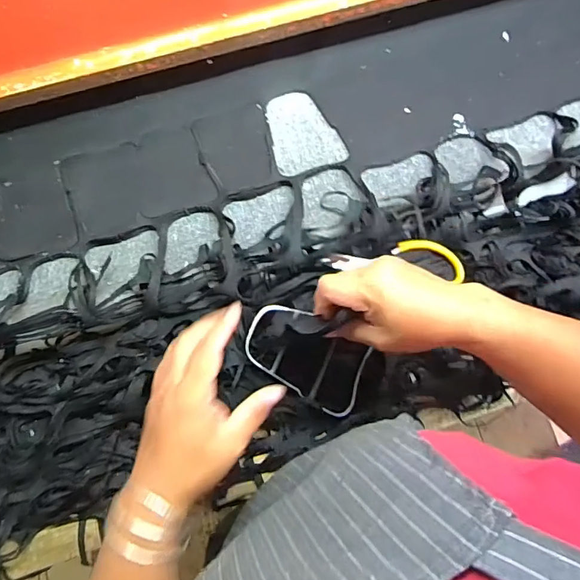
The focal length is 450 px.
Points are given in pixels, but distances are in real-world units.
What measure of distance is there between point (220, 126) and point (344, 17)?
0.219 m

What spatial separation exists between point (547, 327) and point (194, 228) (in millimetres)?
389

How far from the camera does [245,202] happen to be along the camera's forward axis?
22.04 inches

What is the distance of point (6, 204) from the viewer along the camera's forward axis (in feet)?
1.806

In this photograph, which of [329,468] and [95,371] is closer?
[329,468]

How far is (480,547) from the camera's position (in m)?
0.221

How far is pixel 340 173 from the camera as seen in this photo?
0.567m

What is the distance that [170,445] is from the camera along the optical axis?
0.327 metres

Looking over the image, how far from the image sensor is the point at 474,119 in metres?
0.584

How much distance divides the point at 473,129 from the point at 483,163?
1.99 inches

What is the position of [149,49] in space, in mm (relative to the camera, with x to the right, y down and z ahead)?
(-177, -302, 533)

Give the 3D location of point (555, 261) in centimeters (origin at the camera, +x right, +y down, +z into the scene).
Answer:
(30.1, -3.4, 52.0)

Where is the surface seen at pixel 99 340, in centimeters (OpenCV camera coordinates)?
(-21.6, 5.6, 50.3)

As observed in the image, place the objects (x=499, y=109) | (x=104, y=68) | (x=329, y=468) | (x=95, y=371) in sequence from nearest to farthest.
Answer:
1. (x=329, y=468)
2. (x=95, y=371)
3. (x=104, y=68)
4. (x=499, y=109)

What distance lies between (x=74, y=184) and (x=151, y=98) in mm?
164

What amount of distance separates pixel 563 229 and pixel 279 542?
47.4 centimetres

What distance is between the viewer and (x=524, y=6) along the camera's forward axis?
625mm

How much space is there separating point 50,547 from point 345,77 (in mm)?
646

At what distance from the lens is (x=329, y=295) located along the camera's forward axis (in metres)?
0.356

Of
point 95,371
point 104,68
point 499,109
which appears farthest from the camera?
point 499,109

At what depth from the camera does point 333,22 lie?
1.878 feet

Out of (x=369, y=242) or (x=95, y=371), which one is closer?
(x=95, y=371)

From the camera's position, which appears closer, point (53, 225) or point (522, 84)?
point (53, 225)
